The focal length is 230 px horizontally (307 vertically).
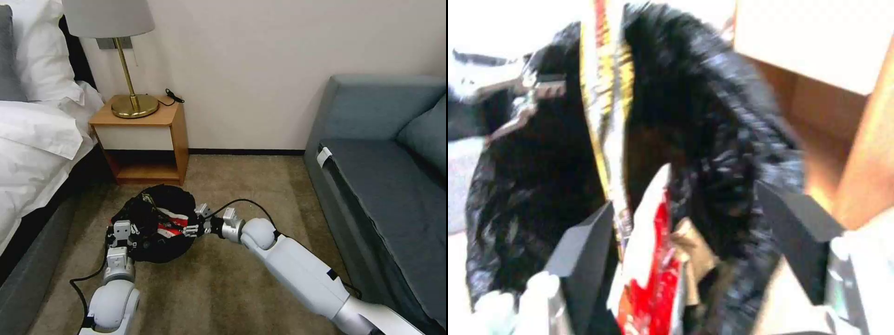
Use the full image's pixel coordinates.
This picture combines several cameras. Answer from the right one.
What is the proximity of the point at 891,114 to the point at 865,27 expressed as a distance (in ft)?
0.457

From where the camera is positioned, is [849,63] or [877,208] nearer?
[849,63]

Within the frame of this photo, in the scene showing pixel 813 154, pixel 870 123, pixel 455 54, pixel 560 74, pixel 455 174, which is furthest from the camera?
pixel 813 154

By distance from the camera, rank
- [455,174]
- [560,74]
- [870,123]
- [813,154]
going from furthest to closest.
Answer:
[813,154]
[455,174]
[870,123]
[560,74]

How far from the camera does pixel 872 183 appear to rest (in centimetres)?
47.9

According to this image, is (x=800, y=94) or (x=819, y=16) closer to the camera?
(x=819, y=16)

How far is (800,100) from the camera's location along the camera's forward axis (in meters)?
0.823

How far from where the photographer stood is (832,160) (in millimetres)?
633

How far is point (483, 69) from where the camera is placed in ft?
0.626

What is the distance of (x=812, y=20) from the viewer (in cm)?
43.7

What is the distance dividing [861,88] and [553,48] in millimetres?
468

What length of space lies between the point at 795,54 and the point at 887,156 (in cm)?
24.6

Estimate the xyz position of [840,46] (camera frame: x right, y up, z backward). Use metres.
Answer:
(0.302, 0.157, -0.401)

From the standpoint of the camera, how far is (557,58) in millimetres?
231

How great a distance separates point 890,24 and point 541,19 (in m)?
0.616

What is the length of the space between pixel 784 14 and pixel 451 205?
0.817 metres

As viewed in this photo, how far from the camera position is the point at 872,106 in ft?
1.241

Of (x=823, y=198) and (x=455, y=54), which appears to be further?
(x=823, y=198)

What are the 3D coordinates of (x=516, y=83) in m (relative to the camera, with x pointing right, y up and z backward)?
(-0.139, 0.055, -0.203)

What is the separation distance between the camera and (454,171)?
504 mm

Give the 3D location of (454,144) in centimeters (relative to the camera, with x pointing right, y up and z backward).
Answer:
(-47.6, 3.2, -49.6)

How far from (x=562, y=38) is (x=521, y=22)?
0.326 m

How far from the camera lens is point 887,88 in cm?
37.6
